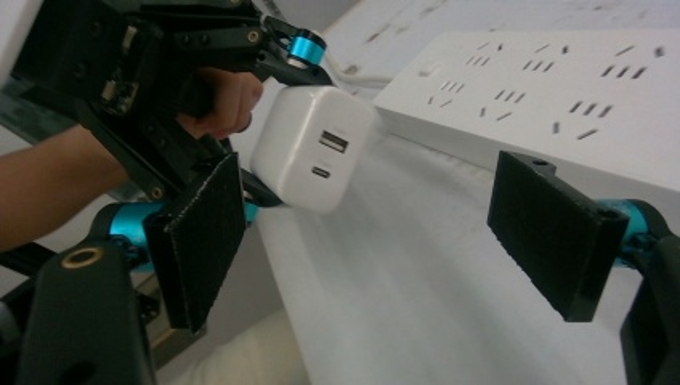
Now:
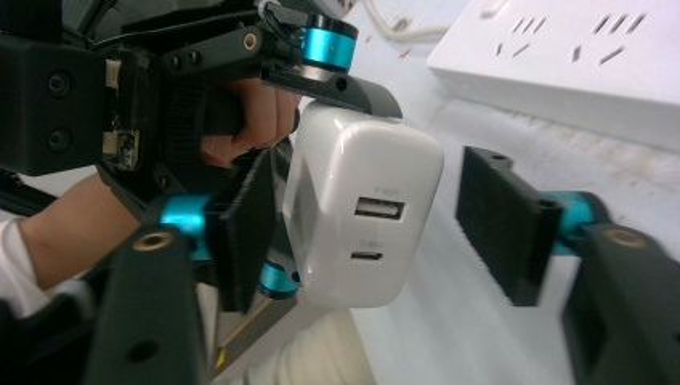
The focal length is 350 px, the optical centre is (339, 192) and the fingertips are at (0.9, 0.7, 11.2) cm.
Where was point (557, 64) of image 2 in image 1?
[469, 117]
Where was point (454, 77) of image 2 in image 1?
[394, 117]
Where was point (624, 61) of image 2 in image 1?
[512, 121]
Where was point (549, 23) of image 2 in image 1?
[466, 87]
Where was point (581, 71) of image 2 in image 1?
[485, 124]
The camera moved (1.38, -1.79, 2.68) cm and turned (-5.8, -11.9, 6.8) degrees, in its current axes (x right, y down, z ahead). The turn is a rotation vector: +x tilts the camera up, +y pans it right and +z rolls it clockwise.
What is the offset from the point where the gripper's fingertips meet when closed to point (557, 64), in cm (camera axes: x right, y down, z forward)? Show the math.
In image 1: (469, 117)
Lens distortion: small
Without the rotation = (469, 117) rotated by (5.8, 11.9, -6.8) degrees = (552, 47)
Parallax in y = 47 − 64 = -17 px
Pixels from centre = 47 − 192 = -145 px
Depth = (focal length × move down − pixels from centre × move ahead) ÷ parallax = (350 × (-1.79) − (-145) × 2.68) ÷ (-17) = (-626.5 − (-388.6)) ÷ (-17) = -237.9 ÷ (-17) = 14.0 cm
Right of the camera = (x − centre x) × depth ÷ focal length = (557 − 339) × 14.0 ÷ 350 = 8.7 cm
Down from the camera = (y − centre y) × depth ÷ focal length = (64 − 192) × 14.0 ÷ 350 = -5.1 cm
Offset = (right, down, depth) − fingertips = (8.7, -5.1, 14.0) − (0.9, 0.7, 11.2) = (7.8, -5.8, 2.8) cm
Between the fingers? no
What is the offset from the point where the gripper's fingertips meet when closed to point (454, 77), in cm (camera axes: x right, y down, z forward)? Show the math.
In image 1: (394, 117)
Lens distortion: small
Without the rotation = (394, 117) rotated by (5.8, 11.9, -6.8) degrees = (462, 63)
Parallax in y = 63 − 77 = -14 px
Pixels from centre = 63 − 192 = -129 px
Depth = (focal length × move down − pixels from centre × move ahead) ÷ parallax = (350 × (-1.79) − (-129) × 2.68) ÷ (-14) = (-626.5 − (-345.72)) ÷ (-14) = -280.78 ÷ (-14) = 20.1 cm
Right of the camera = (x − centre x) × depth ÷ focal length = (454 − 339) × 20.1 ÷ 350 = 6.6 cm
Down from the camera = (y − centre y) × depth ÷ focal length = (77 − 192) × 20.1 ÷ 350 = -6.6 cm
Offset = (right, down, depth) − fingertips = (6.6, -6.6, 20.1) − (0.9, 0.7, 11.2) = (5.7, -7.3, 8.9) cm
Between the fingers? no
